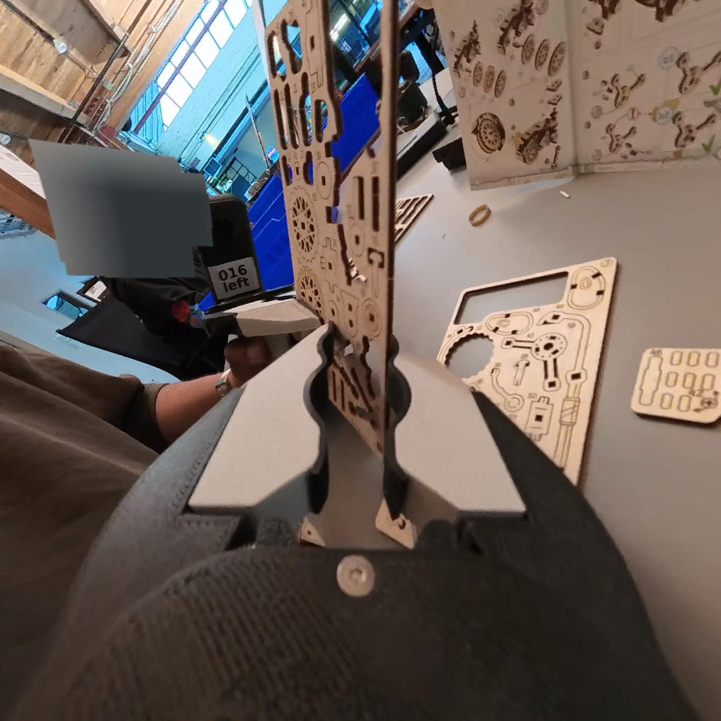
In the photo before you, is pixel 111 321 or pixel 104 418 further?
pixel 111 321

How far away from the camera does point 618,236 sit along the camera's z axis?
16.9cm

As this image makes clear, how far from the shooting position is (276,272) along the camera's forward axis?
1.843 feet

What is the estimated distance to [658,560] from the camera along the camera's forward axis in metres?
0.10

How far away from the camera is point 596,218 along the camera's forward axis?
0.18 m

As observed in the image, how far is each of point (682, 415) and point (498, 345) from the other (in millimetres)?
84

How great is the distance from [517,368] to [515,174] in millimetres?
167

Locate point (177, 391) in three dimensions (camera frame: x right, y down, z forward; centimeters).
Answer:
(-22.8, 3.6, 40.0)

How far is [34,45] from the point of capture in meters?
3.48

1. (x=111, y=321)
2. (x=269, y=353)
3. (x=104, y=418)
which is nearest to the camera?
(x=269, y=353)

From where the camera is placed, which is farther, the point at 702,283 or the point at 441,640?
the point at 702,283

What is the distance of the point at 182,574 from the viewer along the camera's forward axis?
52 millimetres

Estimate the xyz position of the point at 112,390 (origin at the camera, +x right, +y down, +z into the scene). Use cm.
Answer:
(-29.2, 3.4, 37.7)

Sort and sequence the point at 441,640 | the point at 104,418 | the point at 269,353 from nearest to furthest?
the point at 441,640
the point at 269,353
the point at 104,418

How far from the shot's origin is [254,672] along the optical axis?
42 mm

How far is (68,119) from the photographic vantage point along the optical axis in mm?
4537

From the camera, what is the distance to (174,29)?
4.68 metres

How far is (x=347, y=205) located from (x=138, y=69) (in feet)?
23.50

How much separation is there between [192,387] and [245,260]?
0.20m

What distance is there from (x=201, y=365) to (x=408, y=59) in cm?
115.9

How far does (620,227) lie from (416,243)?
0.18m

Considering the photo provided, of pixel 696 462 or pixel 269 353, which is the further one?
pixel 269 353

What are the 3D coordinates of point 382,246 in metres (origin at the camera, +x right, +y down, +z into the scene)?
(0.007, -0.038, 0.106)
